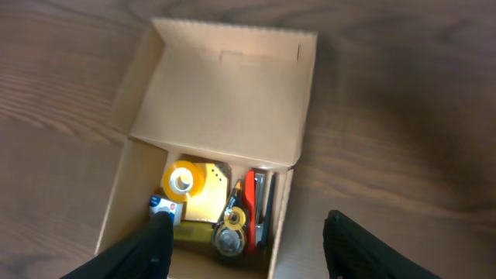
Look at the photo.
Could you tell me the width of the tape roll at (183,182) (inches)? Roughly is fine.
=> 2 in
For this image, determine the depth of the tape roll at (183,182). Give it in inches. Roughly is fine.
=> 14 in
